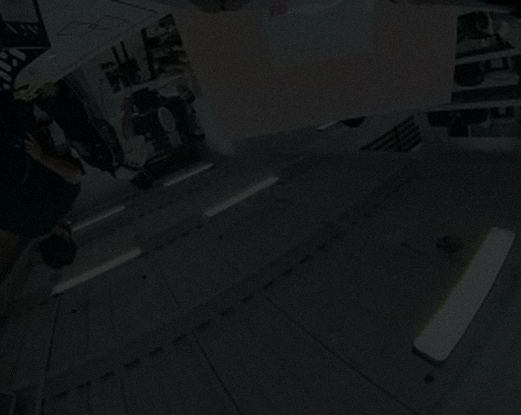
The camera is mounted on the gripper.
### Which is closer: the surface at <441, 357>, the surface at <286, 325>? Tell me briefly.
The nearer one is the surface at <441, 357>.

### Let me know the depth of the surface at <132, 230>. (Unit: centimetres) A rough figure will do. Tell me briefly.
About 485 cm.

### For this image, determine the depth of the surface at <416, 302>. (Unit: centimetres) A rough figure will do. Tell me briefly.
216 cm from the camera.

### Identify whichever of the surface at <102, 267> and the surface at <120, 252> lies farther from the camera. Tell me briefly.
The farther one is the surface at <120, 252>.

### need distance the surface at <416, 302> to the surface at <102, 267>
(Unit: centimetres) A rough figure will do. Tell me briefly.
Best guess: 346 cm.

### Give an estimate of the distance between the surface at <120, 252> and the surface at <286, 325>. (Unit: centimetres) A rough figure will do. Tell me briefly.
roughly 318 cm

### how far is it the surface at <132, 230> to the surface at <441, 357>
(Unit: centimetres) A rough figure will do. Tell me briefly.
About 477 cm, straight-line.

